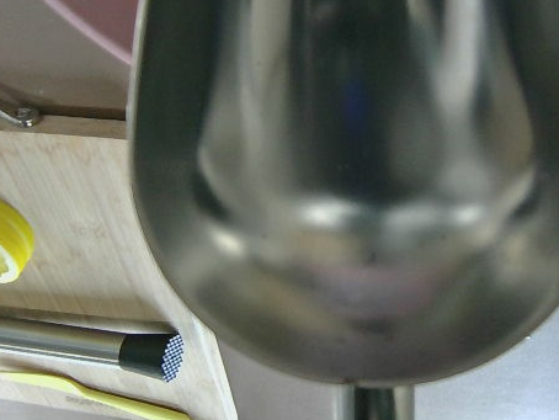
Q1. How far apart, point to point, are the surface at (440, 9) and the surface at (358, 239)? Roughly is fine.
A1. 5 centimeters

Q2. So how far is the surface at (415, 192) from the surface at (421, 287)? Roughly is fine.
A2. 2 centimeters

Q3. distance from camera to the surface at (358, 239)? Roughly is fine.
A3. 12 centimeters

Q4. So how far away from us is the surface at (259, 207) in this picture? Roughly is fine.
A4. 12 centimeters

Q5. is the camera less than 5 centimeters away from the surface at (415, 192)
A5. no

